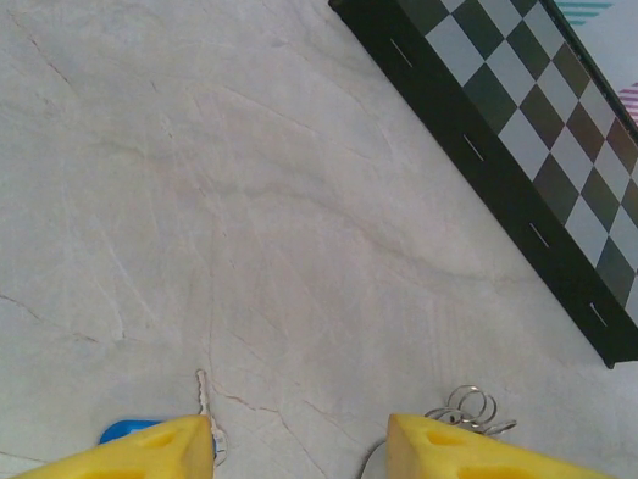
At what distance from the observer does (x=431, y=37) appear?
12.27 inches

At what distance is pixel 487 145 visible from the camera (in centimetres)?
32.8

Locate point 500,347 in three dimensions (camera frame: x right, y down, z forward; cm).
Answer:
(12.4, 7.4, 32.8)

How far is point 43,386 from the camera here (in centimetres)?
17.9

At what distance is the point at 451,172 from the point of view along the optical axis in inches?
13.83

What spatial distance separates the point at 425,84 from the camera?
0.33m

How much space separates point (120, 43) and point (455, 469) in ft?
0.81

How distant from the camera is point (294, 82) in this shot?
294 mm

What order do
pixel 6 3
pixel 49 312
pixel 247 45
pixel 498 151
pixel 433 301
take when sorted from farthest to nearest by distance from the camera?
pixel 498 151, pixel 433 301, pixel 247 45, pixel 6 3, pixel 49 312

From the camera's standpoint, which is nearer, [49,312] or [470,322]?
[49,312]

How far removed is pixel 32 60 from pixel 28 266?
96 mm

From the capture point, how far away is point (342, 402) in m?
0.25

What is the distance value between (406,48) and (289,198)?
0.13 metres

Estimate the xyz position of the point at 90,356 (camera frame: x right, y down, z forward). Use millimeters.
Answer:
(-95, 49, 192)

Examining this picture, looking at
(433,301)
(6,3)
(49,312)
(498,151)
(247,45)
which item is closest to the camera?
(49,312)

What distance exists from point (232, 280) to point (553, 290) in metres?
0.26

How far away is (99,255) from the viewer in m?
0.20

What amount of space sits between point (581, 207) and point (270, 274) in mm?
242

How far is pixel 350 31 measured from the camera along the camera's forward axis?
0.33 m

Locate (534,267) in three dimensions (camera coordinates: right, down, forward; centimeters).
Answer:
(16.4, 2.2, 37.1)

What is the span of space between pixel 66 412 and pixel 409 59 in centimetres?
28.3

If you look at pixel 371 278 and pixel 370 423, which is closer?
pixel 370 423
